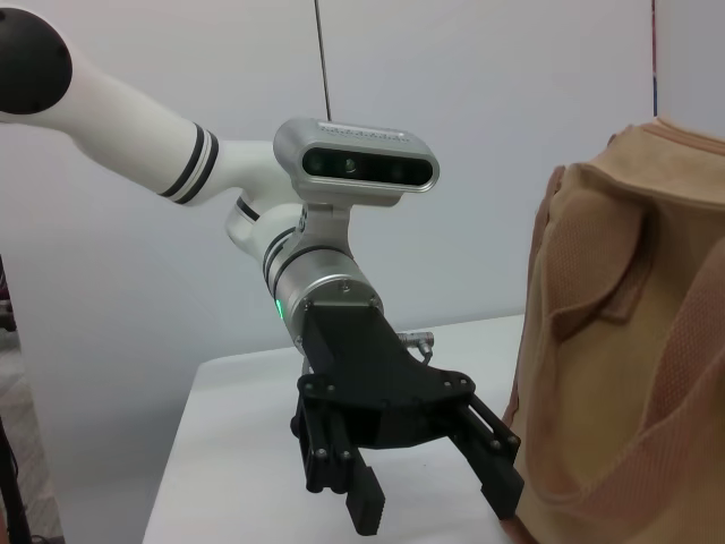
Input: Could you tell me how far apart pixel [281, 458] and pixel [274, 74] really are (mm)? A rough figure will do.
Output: 439
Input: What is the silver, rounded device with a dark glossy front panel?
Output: a depth camera
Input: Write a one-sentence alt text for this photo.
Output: A white robot arm with a black gripper and a mounted camera reaches over a white table beside a tan fabric bag.
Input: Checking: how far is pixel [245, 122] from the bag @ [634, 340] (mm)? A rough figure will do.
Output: 595
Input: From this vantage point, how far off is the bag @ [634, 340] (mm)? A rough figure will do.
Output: 283
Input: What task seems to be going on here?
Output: unclear; possibly handling a bag
